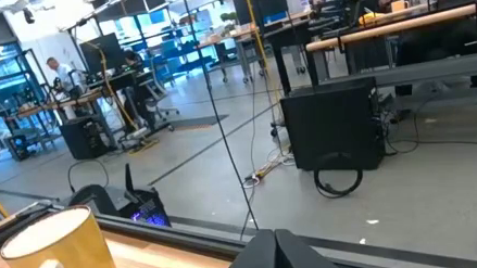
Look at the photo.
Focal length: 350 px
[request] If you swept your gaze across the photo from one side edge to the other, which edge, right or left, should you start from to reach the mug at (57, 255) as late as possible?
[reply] right
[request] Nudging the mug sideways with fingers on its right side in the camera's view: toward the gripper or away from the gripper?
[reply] away from the gripper
